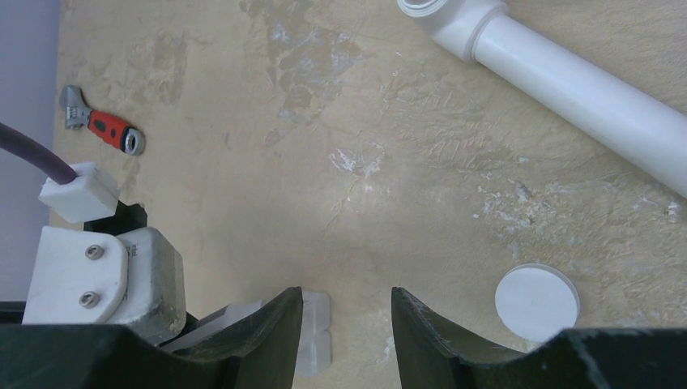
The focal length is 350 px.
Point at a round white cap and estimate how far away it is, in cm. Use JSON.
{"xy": [537, 299], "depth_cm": 18.1}
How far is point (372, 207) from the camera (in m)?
0.250
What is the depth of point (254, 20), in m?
0.319
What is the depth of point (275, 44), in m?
0.304
